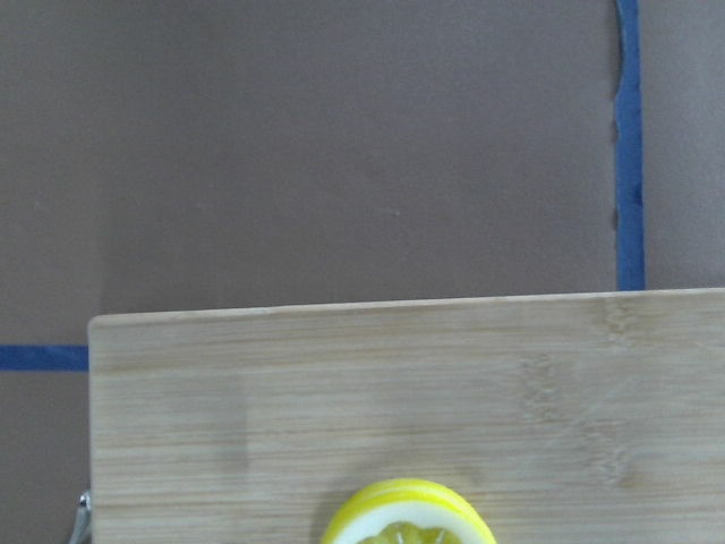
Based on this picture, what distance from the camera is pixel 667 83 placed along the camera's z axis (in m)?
0.200

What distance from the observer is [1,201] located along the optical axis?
209 millimetres

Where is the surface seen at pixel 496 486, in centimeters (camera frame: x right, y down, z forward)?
(4.5, 7.4, 17.8)

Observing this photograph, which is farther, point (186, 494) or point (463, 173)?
point (463, 173)

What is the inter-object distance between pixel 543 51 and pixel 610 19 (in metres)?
0.029

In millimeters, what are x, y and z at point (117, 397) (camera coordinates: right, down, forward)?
(-87, 45, 185)

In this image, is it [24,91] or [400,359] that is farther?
[24,91]

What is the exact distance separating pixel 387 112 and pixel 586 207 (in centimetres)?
8.4

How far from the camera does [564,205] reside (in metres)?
0.200

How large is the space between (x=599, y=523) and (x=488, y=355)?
0.220 ft

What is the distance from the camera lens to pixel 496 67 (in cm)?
20.4

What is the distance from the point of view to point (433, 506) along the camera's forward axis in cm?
15.7

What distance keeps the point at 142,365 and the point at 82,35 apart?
13.6cm

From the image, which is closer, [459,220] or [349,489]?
[349,489]

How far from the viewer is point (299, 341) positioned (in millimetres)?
183

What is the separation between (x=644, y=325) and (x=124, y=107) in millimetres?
212

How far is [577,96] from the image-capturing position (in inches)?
7.95

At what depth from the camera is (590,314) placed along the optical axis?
180 millimetres

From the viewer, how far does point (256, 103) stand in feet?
0.680

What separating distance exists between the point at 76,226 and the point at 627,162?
0.707ft

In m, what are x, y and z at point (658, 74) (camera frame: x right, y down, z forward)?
(0.113, -0.075, 0.201)
